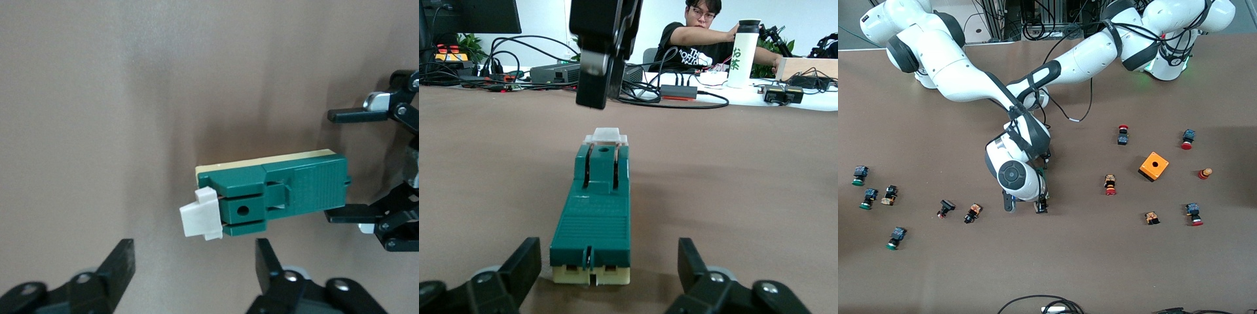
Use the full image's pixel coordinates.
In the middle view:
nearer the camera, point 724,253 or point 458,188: point 724,253
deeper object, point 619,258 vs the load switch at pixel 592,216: the load switch at pixel 592,216
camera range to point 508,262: 4.8 in
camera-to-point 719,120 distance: 18.6 in
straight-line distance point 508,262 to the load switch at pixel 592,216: 2.1 in
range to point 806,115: 20.6 in
